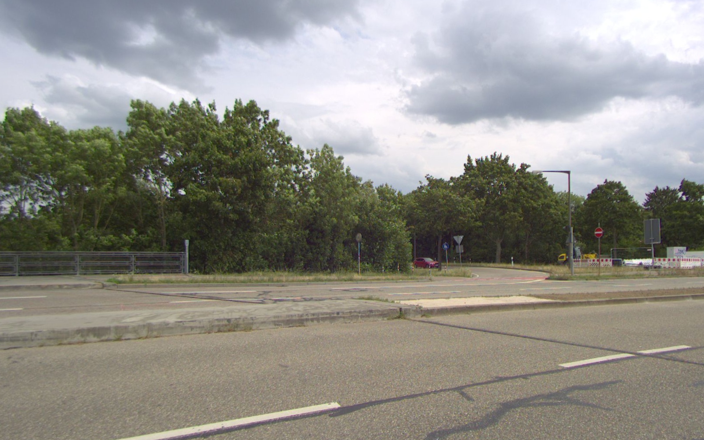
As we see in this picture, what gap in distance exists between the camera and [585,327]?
7.63 metres

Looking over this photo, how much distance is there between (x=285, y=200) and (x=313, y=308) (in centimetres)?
1714

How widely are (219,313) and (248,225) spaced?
17.9m

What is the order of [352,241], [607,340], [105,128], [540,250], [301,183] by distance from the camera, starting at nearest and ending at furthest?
[607,340], [105,128], [301,183], [352,241], [540,250]

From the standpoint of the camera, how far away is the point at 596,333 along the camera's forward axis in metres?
7.11

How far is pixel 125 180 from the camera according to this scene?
25.0 m

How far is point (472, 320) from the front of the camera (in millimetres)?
8030

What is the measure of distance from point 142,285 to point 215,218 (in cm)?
724

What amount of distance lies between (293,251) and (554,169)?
22.4 metres

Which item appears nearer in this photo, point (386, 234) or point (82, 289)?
point (82, 289)

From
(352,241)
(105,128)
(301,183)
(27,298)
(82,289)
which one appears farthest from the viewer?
(352,241)

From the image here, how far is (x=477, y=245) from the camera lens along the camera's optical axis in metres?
73.1

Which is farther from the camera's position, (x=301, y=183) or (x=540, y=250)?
(x=540, y=250)

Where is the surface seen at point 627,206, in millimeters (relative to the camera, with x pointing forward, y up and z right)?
(61624, 1801, 39619)

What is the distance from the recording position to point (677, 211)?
2252 inches

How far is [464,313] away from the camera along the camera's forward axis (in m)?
8.82

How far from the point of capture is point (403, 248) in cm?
3735

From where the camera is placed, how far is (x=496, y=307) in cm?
946

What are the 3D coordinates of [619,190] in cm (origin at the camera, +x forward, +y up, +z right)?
(6074, 398, 3796)

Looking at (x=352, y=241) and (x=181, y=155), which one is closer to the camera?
(x=181, y=155)

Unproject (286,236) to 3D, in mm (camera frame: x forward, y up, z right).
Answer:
(26744, -965, -4056)

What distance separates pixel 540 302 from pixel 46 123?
964 inches

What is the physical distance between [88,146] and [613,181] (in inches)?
2533
